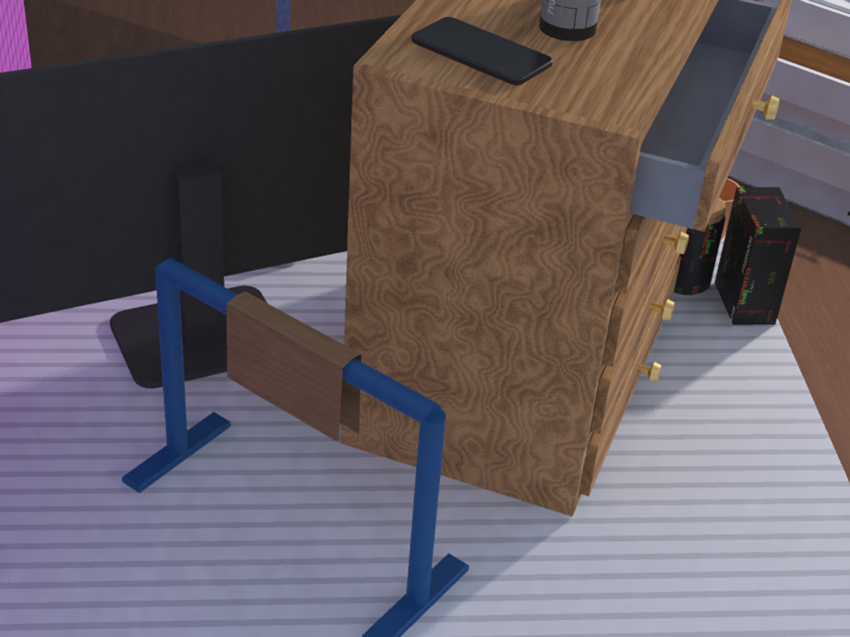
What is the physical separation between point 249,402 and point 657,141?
25.12 inches

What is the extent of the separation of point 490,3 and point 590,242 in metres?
0.330

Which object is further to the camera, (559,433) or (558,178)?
(559,433)

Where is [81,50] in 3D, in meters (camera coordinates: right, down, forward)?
(-1.017, -0.792, 4.221)

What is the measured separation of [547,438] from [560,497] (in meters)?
0.091

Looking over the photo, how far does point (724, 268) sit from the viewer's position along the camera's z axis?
6.913ft

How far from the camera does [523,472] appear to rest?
1.736m

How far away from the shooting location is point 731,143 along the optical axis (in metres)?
1.505

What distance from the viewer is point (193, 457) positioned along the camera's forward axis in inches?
70.37

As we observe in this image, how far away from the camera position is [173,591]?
161.4 cm

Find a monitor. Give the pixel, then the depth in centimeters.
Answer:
(175, 177), 178.5 centimeters

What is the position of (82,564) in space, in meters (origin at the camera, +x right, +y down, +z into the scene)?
(-0.392, 0.283, 1.637)

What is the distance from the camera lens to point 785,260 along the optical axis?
201.0cm

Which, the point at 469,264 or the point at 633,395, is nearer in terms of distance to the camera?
the point at 469,264

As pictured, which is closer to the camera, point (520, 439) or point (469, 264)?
point (469, 264)

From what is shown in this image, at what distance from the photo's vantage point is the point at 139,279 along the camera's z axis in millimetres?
1871

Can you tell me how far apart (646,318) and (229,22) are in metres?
2.900

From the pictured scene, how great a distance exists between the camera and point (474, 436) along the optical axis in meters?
1.732

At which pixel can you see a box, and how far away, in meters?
(757, 256), 2.000 meters
